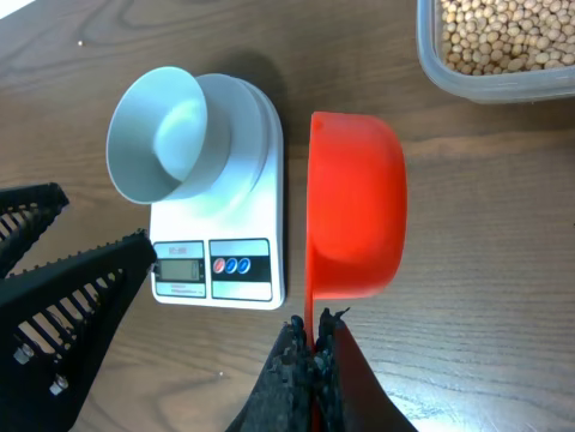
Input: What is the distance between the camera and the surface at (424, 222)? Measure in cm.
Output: 29.7
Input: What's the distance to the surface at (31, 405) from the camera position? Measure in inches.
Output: 5.4
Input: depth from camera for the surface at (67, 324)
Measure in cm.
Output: 16.0
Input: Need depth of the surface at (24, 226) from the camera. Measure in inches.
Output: 8.9
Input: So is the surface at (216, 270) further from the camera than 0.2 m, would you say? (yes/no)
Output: Yes
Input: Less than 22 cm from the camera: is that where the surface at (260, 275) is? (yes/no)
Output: No
